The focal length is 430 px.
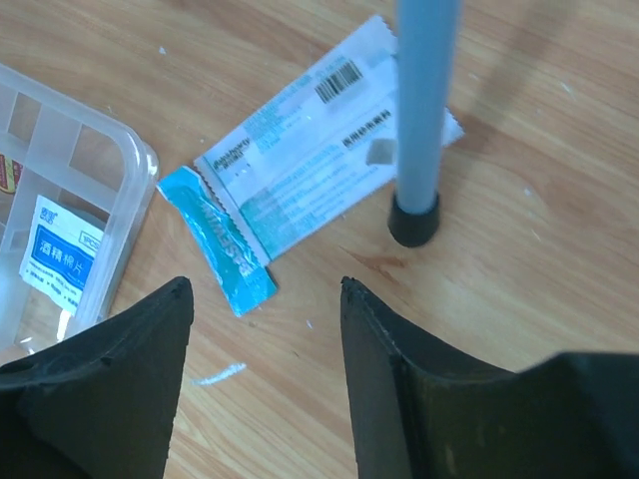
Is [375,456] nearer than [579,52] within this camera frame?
Yes

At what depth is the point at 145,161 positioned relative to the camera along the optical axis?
0.180m

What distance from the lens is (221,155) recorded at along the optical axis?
0.194m

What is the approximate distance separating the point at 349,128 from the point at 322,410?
5.12 inches

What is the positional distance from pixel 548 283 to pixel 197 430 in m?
0.179

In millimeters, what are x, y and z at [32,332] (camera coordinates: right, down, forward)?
(-165, 54, 231)

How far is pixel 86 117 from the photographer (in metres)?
0.181

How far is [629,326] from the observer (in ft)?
0.575

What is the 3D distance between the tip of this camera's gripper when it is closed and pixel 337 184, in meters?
0.063

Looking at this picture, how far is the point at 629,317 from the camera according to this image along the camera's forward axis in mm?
175

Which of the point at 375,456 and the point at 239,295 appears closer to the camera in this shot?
the point at 375,456

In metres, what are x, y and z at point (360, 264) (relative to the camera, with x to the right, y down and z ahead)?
(0.018, 0.011, 0.192)

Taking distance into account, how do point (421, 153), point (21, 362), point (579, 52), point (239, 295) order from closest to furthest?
point (21, 362) → point (421, 153) → point (579, 52) → point (239, 295)

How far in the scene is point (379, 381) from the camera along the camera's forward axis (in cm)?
8.7

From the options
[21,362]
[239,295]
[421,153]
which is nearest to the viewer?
[21,362]

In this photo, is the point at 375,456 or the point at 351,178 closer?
the point at 375,456

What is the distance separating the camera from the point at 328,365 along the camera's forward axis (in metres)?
0.200

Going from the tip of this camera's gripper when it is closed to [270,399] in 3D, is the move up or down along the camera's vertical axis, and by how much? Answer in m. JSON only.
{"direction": "down", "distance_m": 0.061}

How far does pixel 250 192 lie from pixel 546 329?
0.136 metres

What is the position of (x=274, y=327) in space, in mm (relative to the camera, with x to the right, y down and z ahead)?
(-22, 42, 203)

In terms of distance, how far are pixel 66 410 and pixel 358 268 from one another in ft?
0.467

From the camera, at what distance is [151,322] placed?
0.331 ft

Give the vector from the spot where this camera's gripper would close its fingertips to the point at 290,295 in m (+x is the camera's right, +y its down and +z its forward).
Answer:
(0.006, 0.009, 0.051)

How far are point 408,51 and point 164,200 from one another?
0.490 feet

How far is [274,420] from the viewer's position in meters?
0.209

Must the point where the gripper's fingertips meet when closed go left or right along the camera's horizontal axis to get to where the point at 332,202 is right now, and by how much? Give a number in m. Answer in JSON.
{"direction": "right", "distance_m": 0.026}

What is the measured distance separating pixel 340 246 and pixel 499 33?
0.342 feet
